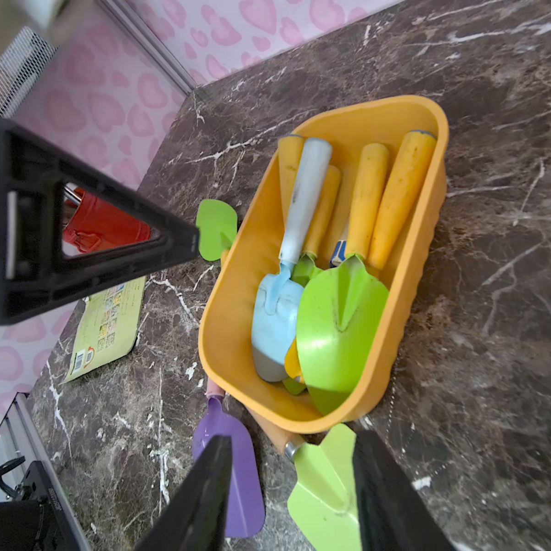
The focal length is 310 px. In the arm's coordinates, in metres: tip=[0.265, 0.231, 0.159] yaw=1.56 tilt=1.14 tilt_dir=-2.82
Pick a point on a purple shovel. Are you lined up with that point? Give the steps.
Purple shovel: at (245, 517)
Where the gripper would land, going straight down: (418, 473)
Gap right in the image ≈ -0.136 m
Gap up in the image ≈ -0.027 m
Image right, in the arm's axes = (cos(yaw), sin(yaw)) = (cos(1.56), sin(1.56)) = (0.011, 1.000)
Image up, in the arm's axes = (-sin(yaw), cos(yaw)) = (-1.000, 0.011)
Move = gap right × image right + gap up × image up = -0.136 × (0.011, 1.000) + (-0.027) × (-1.000, 0.011) = (0.026, -0.136) m
Target = tip + move = (0.265, 0.231) + (0.026, -0.136) = (0.291, 0.095) m
Distance to move = √(0.026² + (-0.136)²) = 0.138 m
Lined up (within 0.02 m)? 0.138 ≥ 0.02, so no
